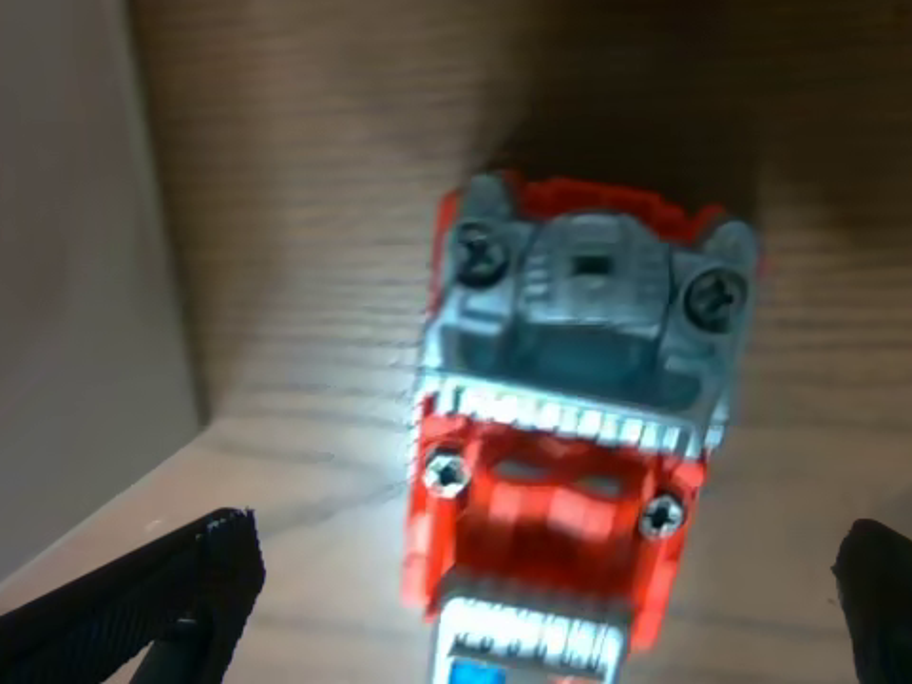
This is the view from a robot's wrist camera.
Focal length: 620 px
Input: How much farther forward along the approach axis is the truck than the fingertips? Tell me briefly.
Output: The truck is 0.7 inches ahead.
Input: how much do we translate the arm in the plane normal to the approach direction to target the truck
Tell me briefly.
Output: 0.2 inches right and 0.6 inches up, roughly.
